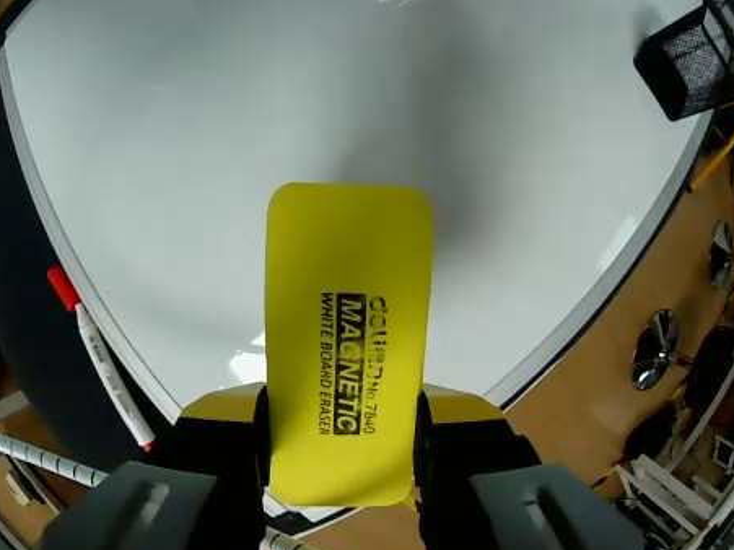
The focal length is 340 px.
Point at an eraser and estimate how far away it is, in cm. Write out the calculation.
Pixel: (347, 331)
Edges: (266, 343), (426, 347)
Size in pixels = sqrt((426 - 266)**2 + (347 - 343)**2) = 160 px
Real size ~ 4.4 cm
Distance = focal length * real size / size in pixels = 340 * 4.4 / 160 = 9.4 cm
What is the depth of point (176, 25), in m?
0.195
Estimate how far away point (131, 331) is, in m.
0.197
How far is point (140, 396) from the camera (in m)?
0.200
